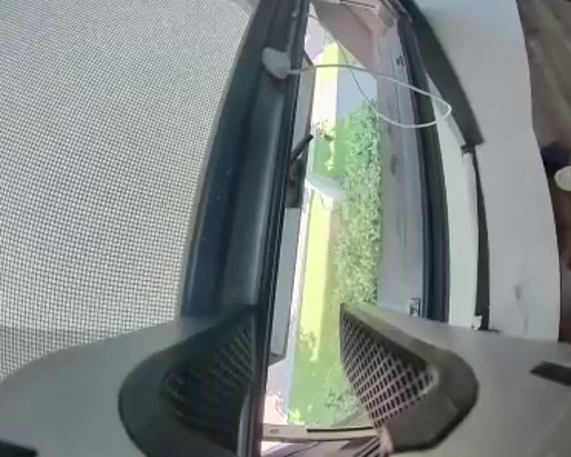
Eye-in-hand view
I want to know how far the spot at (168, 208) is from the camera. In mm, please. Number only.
315
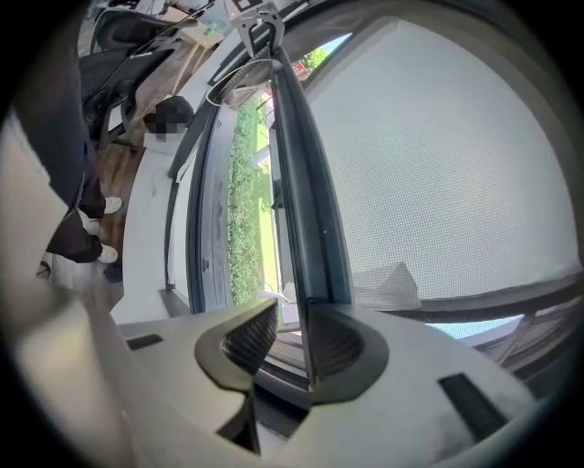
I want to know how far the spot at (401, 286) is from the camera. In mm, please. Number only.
198
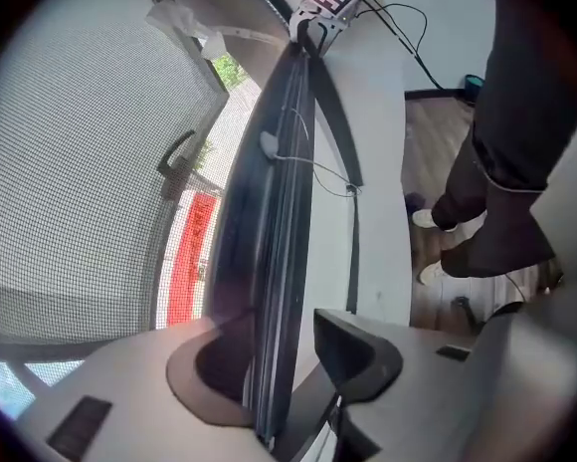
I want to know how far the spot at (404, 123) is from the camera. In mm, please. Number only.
483
